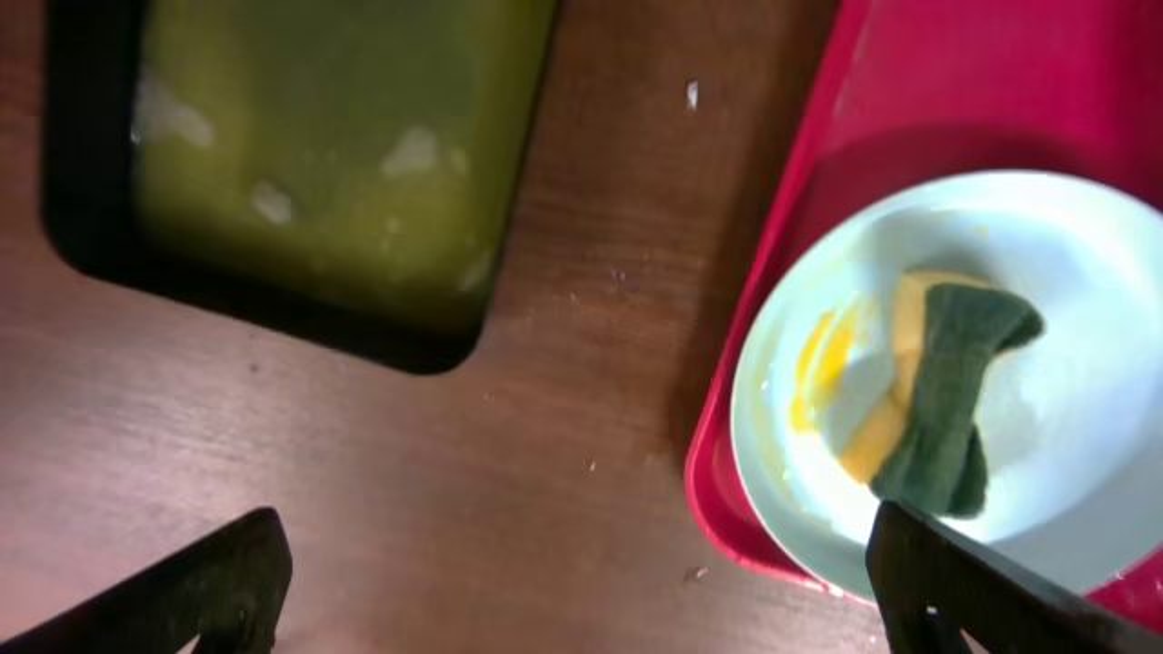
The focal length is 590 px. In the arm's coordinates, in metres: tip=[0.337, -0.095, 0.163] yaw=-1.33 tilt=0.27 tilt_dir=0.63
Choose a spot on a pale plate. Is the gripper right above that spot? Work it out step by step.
Pale plate: pixel (1043, 233)
Going straight down, the gripper lands at: (622, 327)
Offset right in the image: about 0.163 m
Offset up in the image: about 0.044 m
Image right, in the arm's axes = (cos(yaw), sin(yaw)) = (cos(-1.33), sin(-1.33)) = (0.238, -0.971)
Image up, in the arm's axes = (-sin(yaw), cos(yaw)) = (0.971, 0.238)
Move = offset right * image right + offset up * image up = 0.163 * (0.238, -0.971) + 0.044 * (0.971, 0.238) = (0.082, -0.148) m
Target = tip + move = (0.337, -0.095) + (0.082, -0.148) = (0.419, -0.243) m
Length of the move = sqrt(0.082^2 + (-0.148)^2) = 0.169 m
Lined up (within 0.02 m)? 0.169 >= 0.02, so no
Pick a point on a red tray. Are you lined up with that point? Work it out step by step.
Red tray: pixel (971, 84)
Going straight down, the gripper lands at: (622, 327)
Offset right in the image: about 0.131 m
Offset up in the image: about 0.100 m
Image right, in the arm's axes = (cos(yaw), sin(yaw)) = (cos(-1.33), sin(-1.33)) = (0.238, -0.971)
Image up, in the arm's axes = (-sin(yaw), cos(yaw)) = (0.971, 0.238)
Move = offset right * image right + offset up * image up = 0.131 * (0.238, -0.971) + 0.100 * (0.971, 0.238) = (0.128, -0.103) m
Target = tip + move = (0.337, -0.095) + (0.128, -0.103) = (0.465, -0.198) m
Length of the move = sqrt(0.128^2 + (-0.103)^2) = 0.164 m
Lined up (within 0.02 m)? 0.164 >= 0.02, so no
